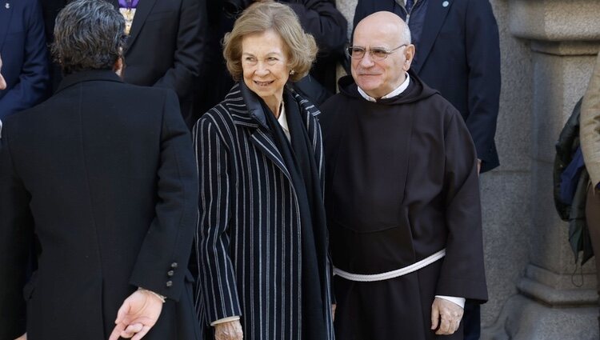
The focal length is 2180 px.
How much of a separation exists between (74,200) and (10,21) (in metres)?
4.13

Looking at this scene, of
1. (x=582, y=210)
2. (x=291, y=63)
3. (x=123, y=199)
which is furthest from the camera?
(x=582, y=210)

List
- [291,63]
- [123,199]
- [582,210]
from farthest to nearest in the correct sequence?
[582,210], [291,63], [123,199]

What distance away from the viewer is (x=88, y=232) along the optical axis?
6.85 meters

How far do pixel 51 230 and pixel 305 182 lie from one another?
4.65 feet

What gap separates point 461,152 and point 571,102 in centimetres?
274

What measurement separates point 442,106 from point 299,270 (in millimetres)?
1086

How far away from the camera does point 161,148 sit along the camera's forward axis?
275 inches

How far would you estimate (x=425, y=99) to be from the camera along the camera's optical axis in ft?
28.4

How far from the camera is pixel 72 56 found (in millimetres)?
6916

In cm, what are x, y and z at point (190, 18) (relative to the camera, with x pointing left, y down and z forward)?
(53, -73, 1048)

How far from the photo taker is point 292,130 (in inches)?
319

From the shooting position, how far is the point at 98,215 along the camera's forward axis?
22.4 feet

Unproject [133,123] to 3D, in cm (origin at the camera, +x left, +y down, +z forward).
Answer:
(53, -15, 689)

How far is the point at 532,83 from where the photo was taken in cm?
1171

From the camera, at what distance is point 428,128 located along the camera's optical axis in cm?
856

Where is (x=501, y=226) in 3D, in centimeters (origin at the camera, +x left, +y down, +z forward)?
(-110, 31, 1189)

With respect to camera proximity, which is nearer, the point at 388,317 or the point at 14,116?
the point at 14,116

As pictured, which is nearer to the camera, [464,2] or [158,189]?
[158,189]

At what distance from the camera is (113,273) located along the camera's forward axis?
689 cm

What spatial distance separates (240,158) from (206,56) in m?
2.90

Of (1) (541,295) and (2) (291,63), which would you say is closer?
(2) (291,63)

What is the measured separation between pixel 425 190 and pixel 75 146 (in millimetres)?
1997
